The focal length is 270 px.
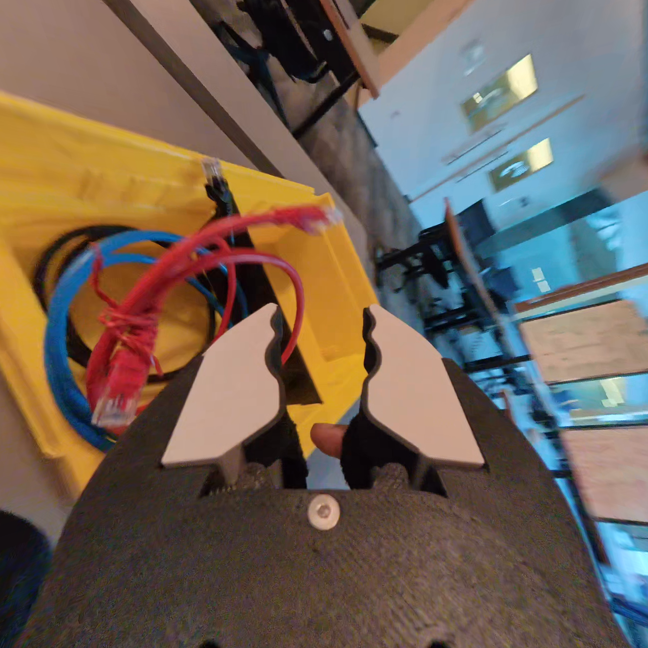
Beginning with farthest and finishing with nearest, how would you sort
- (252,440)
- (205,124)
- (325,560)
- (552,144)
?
1. (552,144)
2. (205,124)
3. (252,440)
4. (325,560)

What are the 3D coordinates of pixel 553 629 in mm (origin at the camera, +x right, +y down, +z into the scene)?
(32, 43, 38)

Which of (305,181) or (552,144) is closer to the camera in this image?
(305,181)

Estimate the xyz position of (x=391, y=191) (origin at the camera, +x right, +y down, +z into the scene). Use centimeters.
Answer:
(102.6, -199.2, 411.9)

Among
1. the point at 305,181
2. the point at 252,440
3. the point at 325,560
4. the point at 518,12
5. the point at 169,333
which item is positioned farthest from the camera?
the point at 518,12

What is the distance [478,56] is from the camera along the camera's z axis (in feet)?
10.779

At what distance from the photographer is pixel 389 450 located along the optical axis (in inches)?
2.70

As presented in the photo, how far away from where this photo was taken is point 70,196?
0.514 ft

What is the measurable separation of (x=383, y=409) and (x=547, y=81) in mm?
5243

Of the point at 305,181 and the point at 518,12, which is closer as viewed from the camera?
the point at 305,181

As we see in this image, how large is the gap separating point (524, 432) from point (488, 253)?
450.3 cm

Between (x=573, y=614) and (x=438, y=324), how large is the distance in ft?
11.421

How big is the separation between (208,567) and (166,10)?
0.594 meters

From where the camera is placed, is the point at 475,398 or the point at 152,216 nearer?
the point at 475,398

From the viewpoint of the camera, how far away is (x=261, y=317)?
11.4 centimetres

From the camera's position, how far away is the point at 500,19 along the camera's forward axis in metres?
3.047

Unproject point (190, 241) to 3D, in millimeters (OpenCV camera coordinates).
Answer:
(-64, -40, 132)

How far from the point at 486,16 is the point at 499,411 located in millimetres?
4881

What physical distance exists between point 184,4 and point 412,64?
4.303 meters

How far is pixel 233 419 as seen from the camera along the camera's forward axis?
71 millimetres

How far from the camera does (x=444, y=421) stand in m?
0.072

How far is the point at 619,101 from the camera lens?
3.427 meters

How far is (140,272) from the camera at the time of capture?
8.96 inches
